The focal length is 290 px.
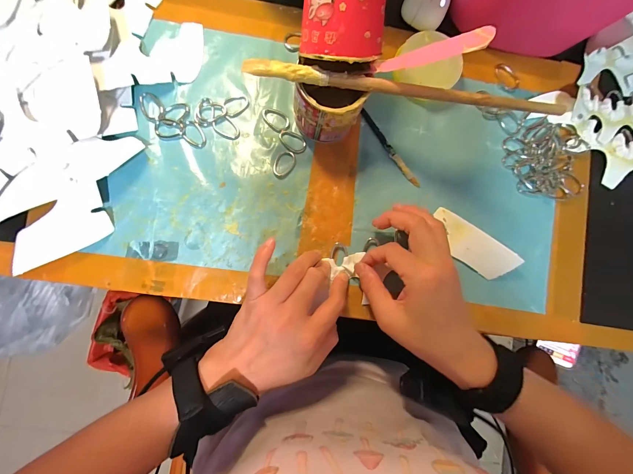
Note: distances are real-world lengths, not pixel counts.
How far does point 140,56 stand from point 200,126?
0.262 ft

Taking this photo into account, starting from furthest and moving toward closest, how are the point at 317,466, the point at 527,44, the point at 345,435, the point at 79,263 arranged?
the point at 527,44 → the point at 79,263 → the point at 345,435 → the point at 317,466

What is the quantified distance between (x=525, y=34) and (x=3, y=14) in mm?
489

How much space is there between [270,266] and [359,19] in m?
0.219

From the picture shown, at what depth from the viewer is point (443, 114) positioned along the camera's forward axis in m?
0.321

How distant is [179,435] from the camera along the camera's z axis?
0.233 metres

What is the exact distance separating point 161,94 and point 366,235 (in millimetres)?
252

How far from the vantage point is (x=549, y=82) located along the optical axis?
1.100 feet

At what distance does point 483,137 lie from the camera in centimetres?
32.6

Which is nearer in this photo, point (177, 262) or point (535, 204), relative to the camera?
point (177, 262)

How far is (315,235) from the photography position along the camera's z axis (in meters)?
0.301

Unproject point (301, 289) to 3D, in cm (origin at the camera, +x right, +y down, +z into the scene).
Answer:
(-1.3, 4.4, 24.7)

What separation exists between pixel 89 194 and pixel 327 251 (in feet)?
0.754

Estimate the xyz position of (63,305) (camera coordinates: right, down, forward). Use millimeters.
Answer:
(-760, 205, 868)

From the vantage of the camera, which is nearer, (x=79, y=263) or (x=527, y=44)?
(x=79, y=263)

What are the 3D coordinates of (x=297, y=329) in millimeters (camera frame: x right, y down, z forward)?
(-16, 76, 240)

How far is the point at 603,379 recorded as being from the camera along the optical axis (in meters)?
0.870

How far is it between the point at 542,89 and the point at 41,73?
490 millimetres

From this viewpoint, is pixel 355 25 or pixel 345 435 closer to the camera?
pixel 355 25

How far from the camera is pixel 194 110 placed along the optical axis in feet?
0.953

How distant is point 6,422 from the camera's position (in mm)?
917

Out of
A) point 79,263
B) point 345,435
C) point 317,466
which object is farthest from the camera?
point 79,263

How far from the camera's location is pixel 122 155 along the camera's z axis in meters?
0.266
